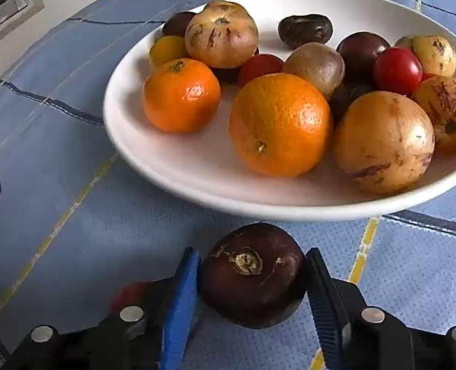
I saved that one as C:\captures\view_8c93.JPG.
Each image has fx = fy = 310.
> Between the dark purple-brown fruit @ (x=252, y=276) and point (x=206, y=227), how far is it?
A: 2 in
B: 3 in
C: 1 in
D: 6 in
A
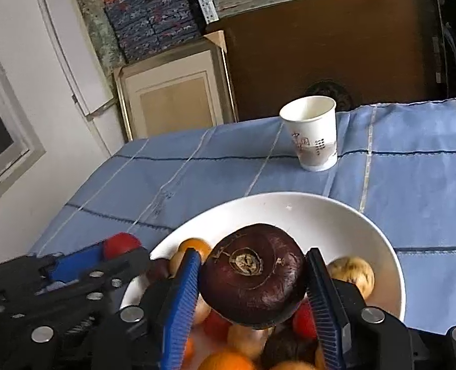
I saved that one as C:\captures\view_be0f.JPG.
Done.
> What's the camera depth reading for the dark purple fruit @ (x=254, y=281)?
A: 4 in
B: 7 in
A
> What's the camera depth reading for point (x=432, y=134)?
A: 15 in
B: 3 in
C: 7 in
A
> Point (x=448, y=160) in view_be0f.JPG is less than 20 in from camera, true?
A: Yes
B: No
A
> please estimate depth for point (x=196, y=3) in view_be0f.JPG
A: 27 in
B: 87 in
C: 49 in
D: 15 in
C
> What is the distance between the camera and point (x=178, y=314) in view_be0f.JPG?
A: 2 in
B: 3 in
B
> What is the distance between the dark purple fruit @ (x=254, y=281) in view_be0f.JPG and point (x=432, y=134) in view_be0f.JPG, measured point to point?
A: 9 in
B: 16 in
B
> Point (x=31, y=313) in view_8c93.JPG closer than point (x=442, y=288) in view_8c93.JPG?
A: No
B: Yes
A
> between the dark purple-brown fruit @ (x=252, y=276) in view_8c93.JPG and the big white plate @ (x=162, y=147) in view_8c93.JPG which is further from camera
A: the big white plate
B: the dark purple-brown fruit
A
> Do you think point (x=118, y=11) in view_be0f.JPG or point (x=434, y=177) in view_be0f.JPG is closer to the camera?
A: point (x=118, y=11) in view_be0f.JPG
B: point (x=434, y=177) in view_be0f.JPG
B
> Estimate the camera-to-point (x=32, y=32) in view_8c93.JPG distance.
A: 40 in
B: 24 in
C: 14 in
A
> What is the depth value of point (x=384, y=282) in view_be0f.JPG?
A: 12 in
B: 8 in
B
